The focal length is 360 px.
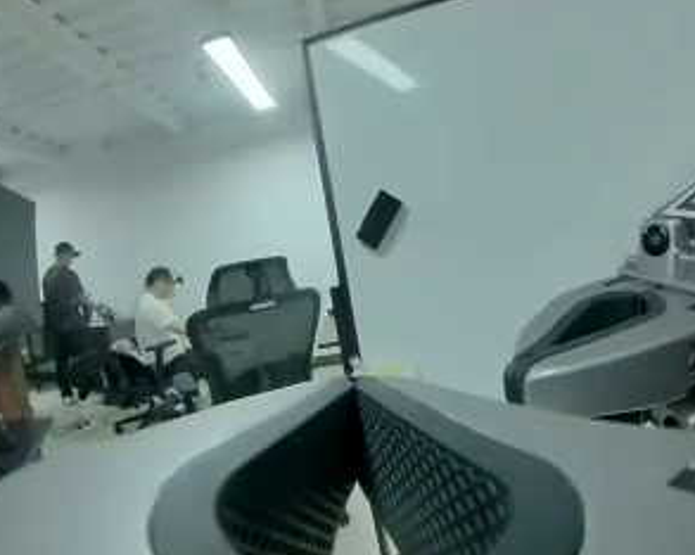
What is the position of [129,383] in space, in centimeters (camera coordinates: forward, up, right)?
(247.7, -83.9, -159.6)

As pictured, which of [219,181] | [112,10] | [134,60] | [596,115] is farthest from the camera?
[219,181]

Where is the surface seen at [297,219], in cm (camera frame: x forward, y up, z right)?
(373.2, 60.5, -53.1)

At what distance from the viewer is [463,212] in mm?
674

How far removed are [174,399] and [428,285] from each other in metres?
2.56

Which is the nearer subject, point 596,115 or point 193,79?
point 596,115

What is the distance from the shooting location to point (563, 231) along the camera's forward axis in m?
0.62

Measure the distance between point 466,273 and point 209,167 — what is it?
3696 mm

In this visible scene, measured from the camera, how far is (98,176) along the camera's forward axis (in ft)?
12.24

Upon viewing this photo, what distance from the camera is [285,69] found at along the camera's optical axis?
299.1cm

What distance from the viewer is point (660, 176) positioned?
0.54m

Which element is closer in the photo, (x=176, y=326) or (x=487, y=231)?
(x=487, y=231)

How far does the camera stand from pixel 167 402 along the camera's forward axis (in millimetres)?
2593

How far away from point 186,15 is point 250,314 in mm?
2181

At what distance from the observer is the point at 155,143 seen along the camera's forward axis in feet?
12.11

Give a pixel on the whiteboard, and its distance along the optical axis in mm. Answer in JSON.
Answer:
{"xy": [553, 162], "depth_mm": 603}

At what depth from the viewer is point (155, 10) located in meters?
1.81

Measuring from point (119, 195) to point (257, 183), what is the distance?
1.71 m
